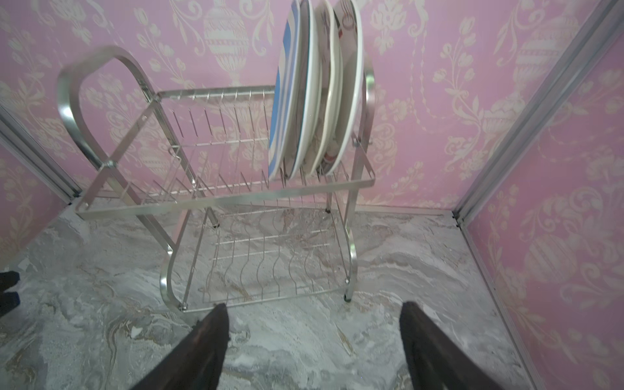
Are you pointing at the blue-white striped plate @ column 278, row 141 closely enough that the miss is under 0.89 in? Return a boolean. false
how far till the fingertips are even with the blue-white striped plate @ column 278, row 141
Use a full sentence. In the gripper's forward direction, the gap from the tips to the blue-white striped plate @ column 278, row 141 measures 6.8 in.
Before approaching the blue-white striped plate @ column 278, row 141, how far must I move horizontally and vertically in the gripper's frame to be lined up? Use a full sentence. The sideways and vertical offset from the gripper's axis to the blue-white striped plate @ column 278, row 141 is 1.4 in to the left and 1.0 in up.
